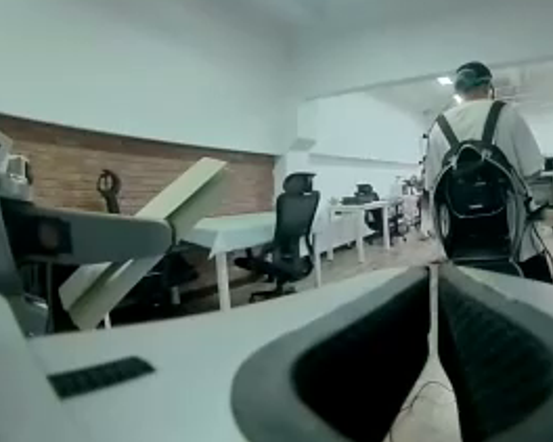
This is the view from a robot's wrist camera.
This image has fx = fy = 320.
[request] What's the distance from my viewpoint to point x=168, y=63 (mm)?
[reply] Somewhere near 2636 mm.
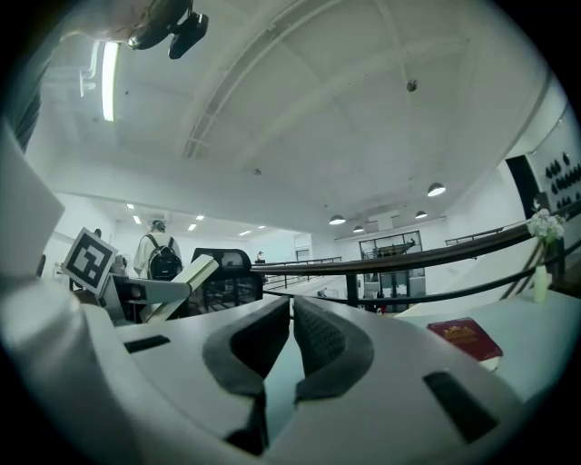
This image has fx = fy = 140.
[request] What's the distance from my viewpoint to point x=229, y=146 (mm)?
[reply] Somewhere near 2487 mm.
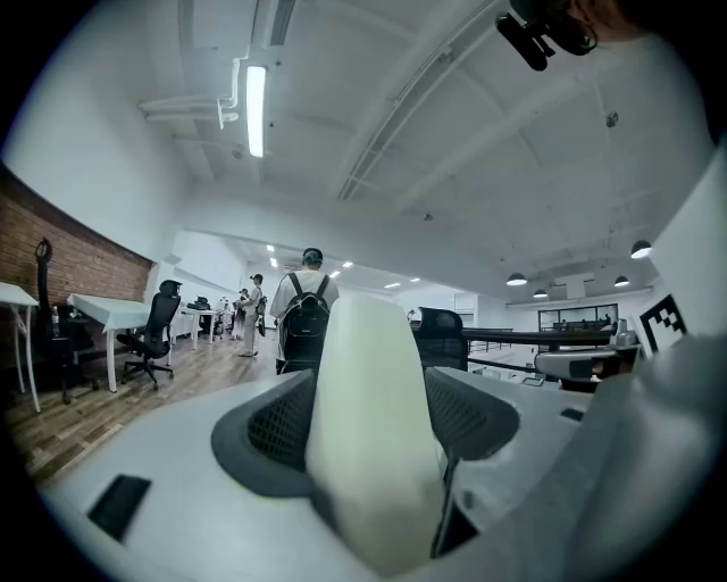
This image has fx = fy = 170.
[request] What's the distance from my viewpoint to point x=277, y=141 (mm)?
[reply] Somewhere near 1834 mm.
